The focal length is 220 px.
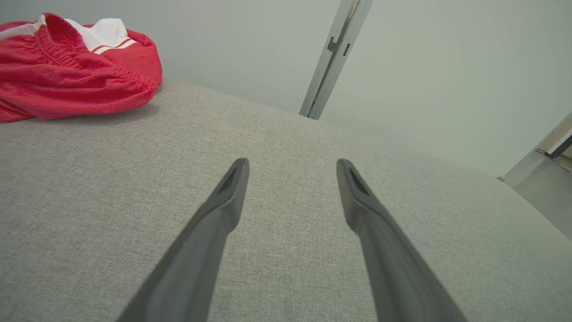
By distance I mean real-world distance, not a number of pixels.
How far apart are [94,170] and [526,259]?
0.564m

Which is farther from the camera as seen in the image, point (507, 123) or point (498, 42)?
point (507, 123)

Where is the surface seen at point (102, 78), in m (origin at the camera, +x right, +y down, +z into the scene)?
(-0.209, -0.086, 0.239)

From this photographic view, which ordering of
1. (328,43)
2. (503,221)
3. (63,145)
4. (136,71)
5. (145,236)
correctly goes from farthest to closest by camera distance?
(328,43), (503,221), (136,71), (63,145), (145,236)

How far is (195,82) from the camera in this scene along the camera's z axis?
0.693 metres

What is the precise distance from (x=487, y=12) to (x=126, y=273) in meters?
0.955

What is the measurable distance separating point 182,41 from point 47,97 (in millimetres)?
478

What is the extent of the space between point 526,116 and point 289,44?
0.942 metres

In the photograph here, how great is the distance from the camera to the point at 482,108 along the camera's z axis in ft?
2.537

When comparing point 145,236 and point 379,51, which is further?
point 379,51

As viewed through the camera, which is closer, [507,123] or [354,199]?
[354,199]

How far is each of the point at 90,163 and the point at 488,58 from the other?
39.63 inches

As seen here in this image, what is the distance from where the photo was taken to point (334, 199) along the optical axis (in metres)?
0.268

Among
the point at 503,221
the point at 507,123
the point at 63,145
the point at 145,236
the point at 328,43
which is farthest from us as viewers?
the point at 507,123

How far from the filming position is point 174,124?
11.40 inches

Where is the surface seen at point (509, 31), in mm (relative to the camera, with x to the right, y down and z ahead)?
(672, -372, 618)

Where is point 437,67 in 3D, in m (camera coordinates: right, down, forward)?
(0.482, -0.276, 0.683)

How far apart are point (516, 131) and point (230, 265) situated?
3.881 feet

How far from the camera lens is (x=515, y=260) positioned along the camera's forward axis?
0.288 metres

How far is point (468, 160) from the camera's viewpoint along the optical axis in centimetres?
92.0

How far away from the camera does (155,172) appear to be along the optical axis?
8.70 inches

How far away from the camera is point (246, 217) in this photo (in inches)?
8.40

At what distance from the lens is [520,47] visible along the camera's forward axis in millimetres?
645
